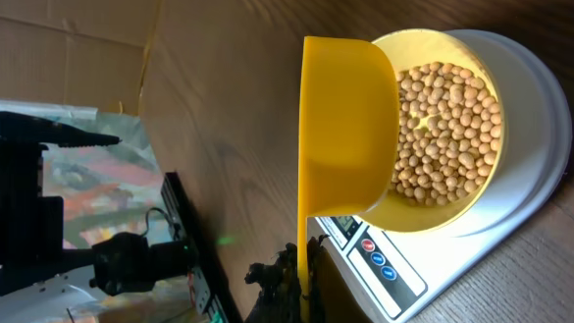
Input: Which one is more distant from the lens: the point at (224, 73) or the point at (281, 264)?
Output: the point at (224, 73)
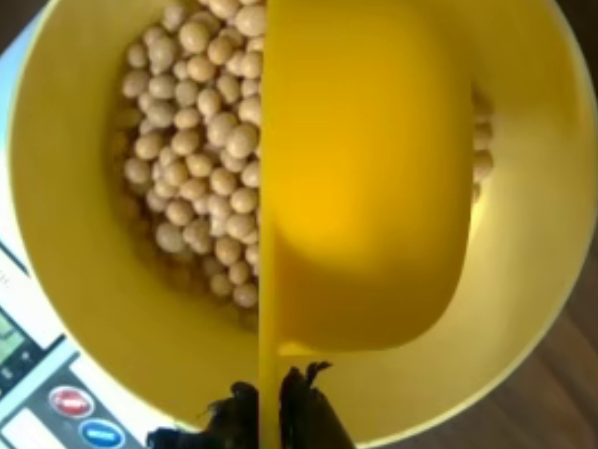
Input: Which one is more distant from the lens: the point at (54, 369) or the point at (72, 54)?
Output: the point at (54, 369)
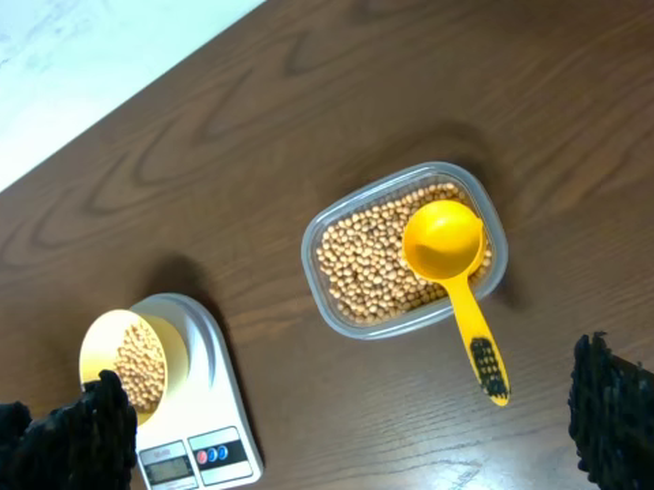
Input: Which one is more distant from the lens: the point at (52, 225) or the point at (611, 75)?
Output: the point at (52, 225)
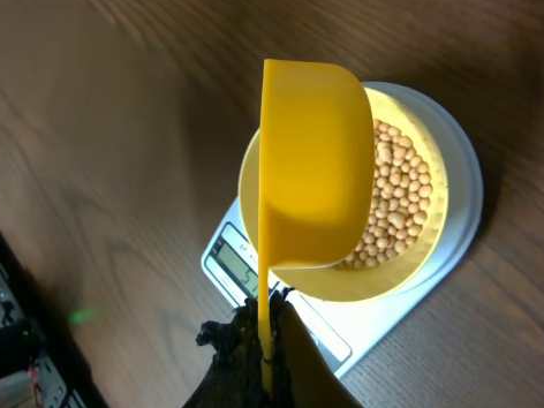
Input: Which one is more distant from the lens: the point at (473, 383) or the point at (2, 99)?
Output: the point at (2, 99)
